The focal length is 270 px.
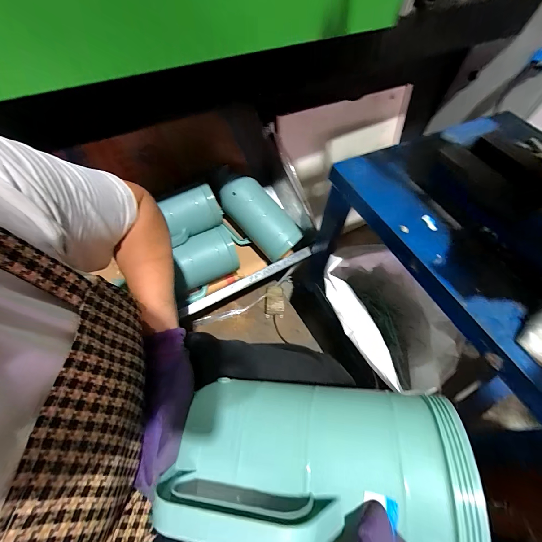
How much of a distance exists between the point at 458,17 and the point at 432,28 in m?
0.061

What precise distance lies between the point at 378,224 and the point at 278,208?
44.5 centimetres

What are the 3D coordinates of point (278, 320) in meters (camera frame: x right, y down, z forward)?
(0.027, 0.179, 1.002)

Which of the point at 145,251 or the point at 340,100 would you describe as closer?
the point at 145,251

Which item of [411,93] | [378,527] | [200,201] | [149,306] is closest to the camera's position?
[378,527]

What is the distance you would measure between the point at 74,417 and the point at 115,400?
32 millimetres

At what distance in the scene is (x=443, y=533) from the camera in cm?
21.6

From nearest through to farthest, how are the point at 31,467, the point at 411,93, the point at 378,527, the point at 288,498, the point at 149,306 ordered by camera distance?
the point at 31,467 < the point at 378,527 < the point at 288,498 < the point at 149,306 < the point at 411,93

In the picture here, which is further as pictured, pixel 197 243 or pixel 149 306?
pixel 197 243

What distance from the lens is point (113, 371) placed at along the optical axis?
0.824 feet

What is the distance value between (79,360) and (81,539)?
5.09 inches

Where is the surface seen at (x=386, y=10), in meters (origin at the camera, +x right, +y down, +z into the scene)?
(0.213, -0.482, 0.508)

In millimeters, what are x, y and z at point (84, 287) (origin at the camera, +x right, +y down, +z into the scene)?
(-168, 15, 247)

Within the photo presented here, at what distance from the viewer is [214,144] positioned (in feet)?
3.157

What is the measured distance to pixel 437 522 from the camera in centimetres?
22.1

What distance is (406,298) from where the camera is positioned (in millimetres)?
912

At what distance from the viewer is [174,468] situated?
0.279 m

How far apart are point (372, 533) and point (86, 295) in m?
0.301

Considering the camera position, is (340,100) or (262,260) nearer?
(340,100)

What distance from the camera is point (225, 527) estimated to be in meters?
0.210

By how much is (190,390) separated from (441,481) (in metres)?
0.261

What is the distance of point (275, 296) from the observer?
0.989 meters

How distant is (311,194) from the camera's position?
3.586 feet
